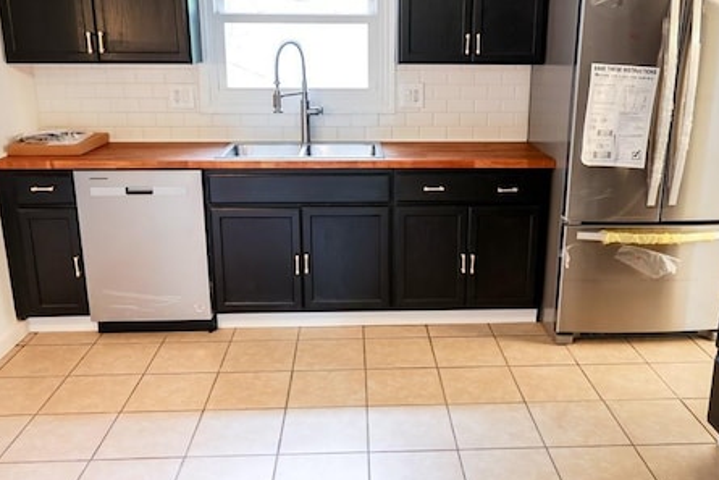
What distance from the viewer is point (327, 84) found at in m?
3.66

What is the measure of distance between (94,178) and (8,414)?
3.53ft

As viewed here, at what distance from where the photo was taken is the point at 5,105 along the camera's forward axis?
331cm

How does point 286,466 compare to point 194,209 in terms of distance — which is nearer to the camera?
point 286,466

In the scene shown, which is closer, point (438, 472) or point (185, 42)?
point (438, 472)

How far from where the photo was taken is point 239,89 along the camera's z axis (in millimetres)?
3645

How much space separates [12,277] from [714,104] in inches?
132

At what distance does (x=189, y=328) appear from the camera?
345 cm

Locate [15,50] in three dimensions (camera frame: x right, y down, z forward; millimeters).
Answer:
(-1631, -899, 3286)

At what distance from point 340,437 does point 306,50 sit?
6.80 feet

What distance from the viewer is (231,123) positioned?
3.69 metres

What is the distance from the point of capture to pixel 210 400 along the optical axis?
279cm

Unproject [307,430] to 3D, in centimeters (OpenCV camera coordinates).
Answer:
(-19, 72, 255)

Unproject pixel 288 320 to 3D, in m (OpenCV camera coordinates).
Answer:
(-0.37, 0.42, 3.51)

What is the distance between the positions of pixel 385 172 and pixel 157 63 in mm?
1247

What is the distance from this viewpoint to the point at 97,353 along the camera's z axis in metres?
3.25

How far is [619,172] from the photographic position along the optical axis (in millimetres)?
2964

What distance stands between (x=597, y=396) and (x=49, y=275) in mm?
2606

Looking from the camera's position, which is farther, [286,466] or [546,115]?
[546,115]

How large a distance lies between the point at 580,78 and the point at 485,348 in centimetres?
133

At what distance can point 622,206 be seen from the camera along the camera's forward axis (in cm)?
302
